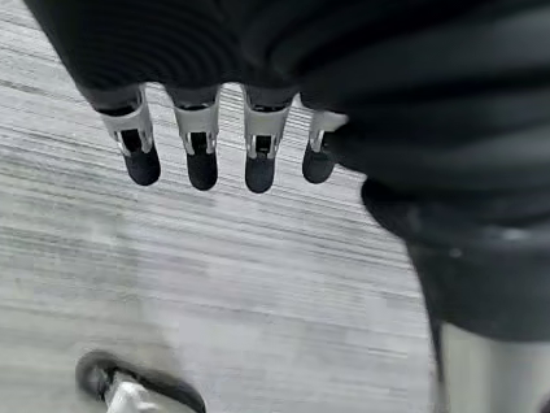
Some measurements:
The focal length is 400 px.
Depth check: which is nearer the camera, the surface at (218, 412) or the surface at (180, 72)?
The surface at (180, 72)

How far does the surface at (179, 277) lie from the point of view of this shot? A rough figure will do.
About 61 centimetres

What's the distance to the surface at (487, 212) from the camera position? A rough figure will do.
About 6 centimetres

